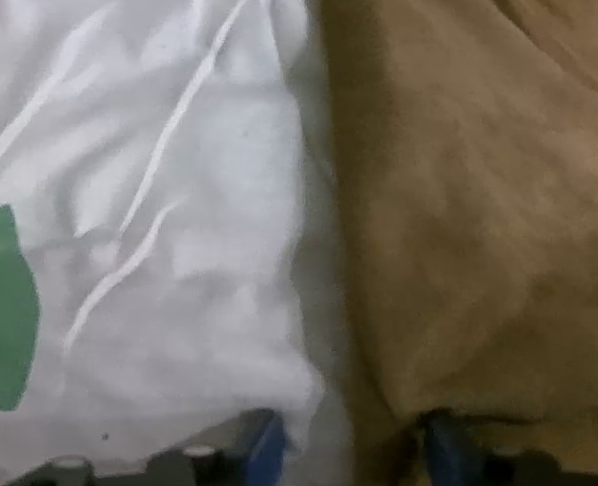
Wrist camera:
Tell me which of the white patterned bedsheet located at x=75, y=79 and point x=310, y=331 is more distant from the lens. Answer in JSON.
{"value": "white patterned bedsheet located at x=75, y=79"}

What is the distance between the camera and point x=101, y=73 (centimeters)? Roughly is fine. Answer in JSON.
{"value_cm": 22}

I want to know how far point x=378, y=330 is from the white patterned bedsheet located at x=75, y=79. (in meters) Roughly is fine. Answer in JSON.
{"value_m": 0.15}

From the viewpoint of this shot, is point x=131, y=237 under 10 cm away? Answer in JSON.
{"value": false}

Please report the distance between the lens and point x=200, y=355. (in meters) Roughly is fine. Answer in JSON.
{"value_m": 0.17}

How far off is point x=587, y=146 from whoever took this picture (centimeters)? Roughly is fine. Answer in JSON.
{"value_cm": 26}

